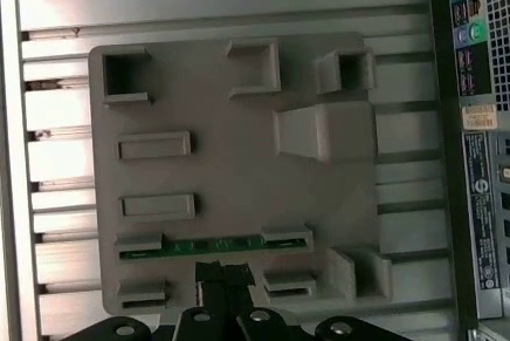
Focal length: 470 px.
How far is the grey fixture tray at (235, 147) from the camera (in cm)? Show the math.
Actual span ≈ 21.6 cm
Edges: (96, 183), (373, 168)
Span in the image = √((373 - 96)² + (183 - 168)²) = 277 px
Depth = focal length · actual span / span in the image = 470 · 21.6 / 277 = 36.6 cm
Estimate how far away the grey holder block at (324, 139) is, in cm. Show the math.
Actual span ≈ 2.8 cm
Edges: (322, 105), (327, 162)
Span in the image = √((327 - 322)² + (162 - 105)²) = 57 px
Depth = focal length · actual span / span in the image = 470 · 2.8 / 57 = 23.1 cm
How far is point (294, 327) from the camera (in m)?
0.108
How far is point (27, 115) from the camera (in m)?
0.365
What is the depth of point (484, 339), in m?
0.339
